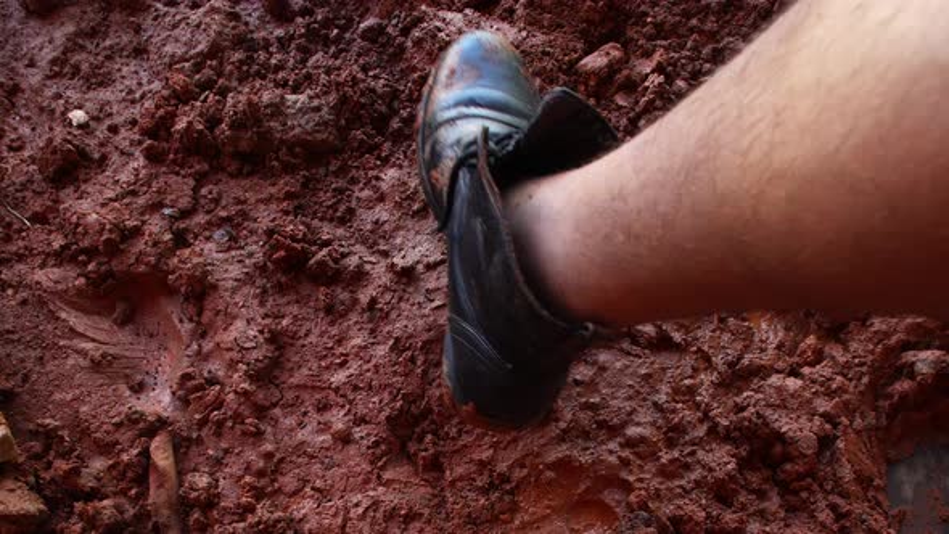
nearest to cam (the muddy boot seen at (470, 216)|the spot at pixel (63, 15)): the muddy boot seen at (470, 216)
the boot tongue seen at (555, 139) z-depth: 30.9 inches
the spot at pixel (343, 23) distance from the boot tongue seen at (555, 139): 15.9 inches
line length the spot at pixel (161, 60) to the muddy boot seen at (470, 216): 18.0 inches
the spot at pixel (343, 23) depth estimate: 43.4 inches
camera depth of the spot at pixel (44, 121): 40.8 inches
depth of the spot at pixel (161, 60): 42.1 inches
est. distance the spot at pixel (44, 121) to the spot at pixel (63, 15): 5.4 inches
